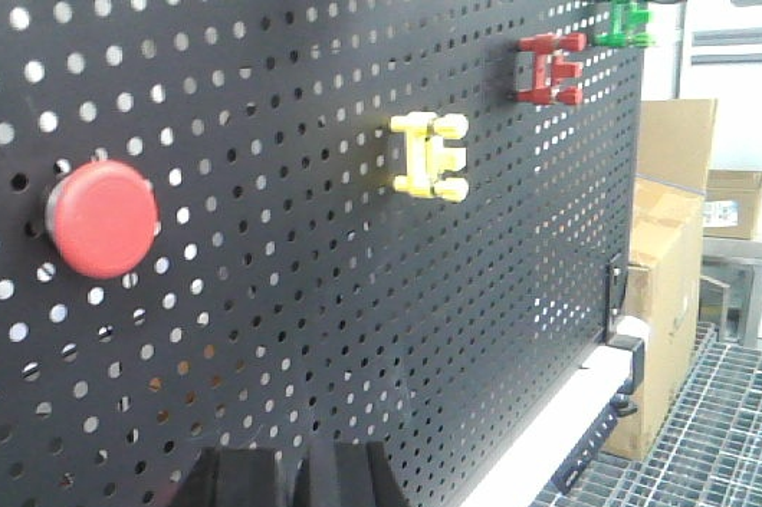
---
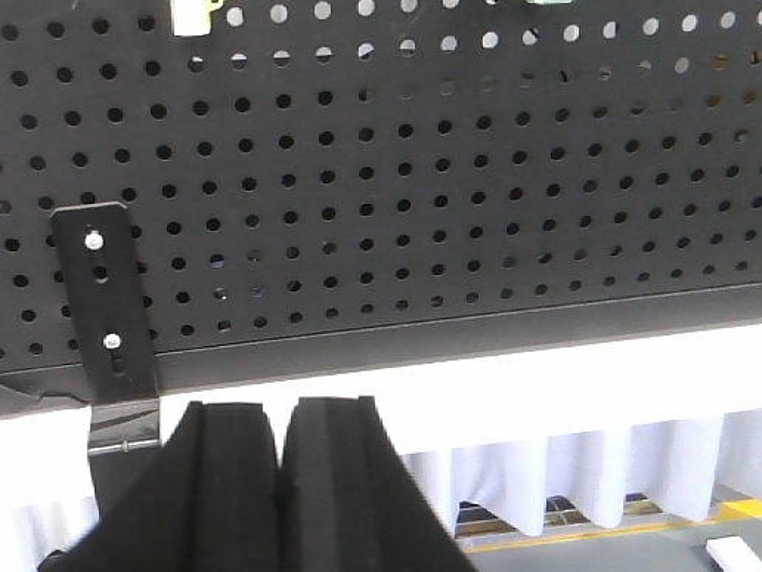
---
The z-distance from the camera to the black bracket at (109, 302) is 30.4 centimeters.
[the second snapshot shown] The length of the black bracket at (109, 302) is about 10.1 centimeters.
